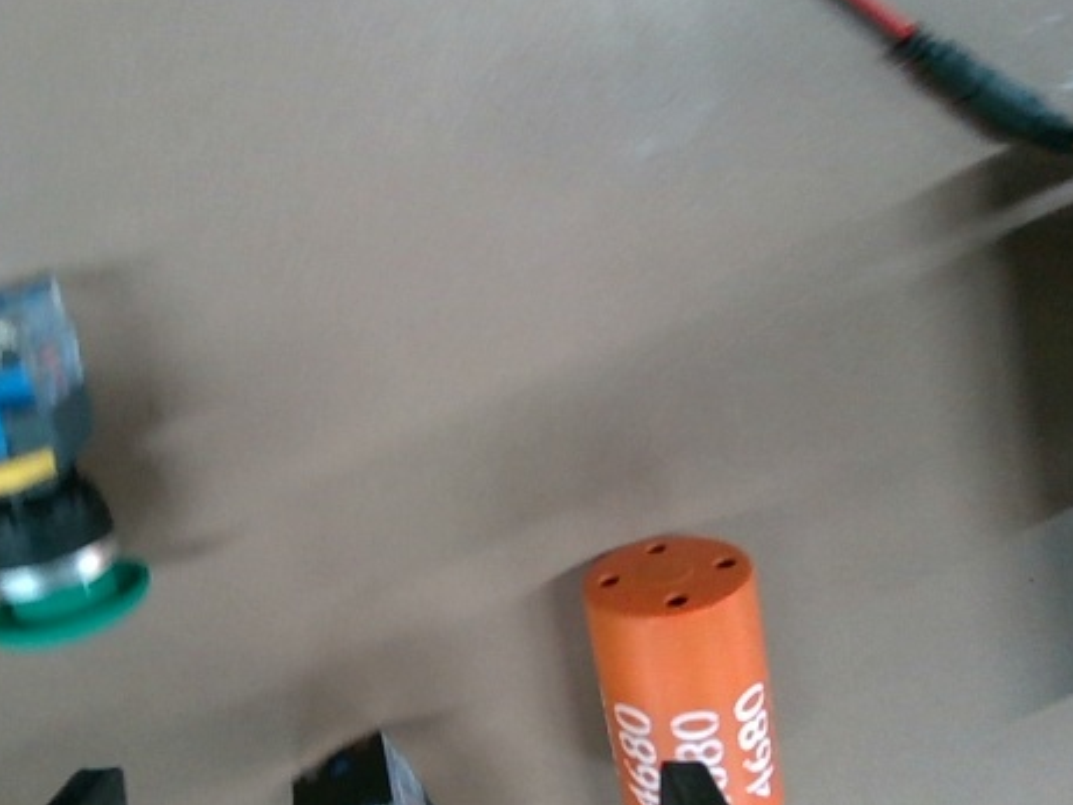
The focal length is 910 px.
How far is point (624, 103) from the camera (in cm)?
22.3
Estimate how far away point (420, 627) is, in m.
0.253
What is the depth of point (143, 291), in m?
0.214
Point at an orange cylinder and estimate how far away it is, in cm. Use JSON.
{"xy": [669, 601], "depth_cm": 22.8}
